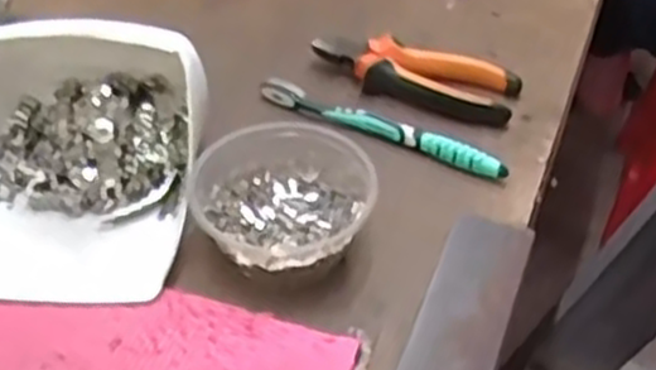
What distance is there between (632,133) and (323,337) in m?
1.224

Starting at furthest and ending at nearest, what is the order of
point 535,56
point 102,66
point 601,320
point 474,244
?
point 601,320 > point 535,56 > point 102,66 > point 474,244

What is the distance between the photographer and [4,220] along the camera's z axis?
0.561 m

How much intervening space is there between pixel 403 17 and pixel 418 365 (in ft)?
1.139

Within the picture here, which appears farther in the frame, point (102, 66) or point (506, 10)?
point (506, 10)

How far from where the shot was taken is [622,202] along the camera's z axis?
147.4 cm

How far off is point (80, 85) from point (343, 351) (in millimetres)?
269

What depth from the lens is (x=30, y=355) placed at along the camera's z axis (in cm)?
48.8

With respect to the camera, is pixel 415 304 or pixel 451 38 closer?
pixel 415 304

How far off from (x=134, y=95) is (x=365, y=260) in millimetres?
191

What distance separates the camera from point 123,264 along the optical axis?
0.535 m

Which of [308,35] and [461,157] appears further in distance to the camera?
[308,35]

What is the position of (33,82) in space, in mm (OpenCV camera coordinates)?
(-199, -69, 620)

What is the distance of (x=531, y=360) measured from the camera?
113.4cm

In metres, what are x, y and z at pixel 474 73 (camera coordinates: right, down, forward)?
(0.106, -0.080, 0.658)

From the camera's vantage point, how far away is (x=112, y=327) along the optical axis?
0.501 m

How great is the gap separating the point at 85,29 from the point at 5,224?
0.129m

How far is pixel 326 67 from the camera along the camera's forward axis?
0.682 meters

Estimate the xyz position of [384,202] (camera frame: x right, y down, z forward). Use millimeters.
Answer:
(36, 11, 587)

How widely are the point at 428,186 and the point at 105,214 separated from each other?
0.678ft

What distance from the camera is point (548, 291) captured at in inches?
59.23

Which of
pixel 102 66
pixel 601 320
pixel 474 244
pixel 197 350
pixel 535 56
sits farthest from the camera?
pixel 601 320

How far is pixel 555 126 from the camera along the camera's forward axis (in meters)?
0.634
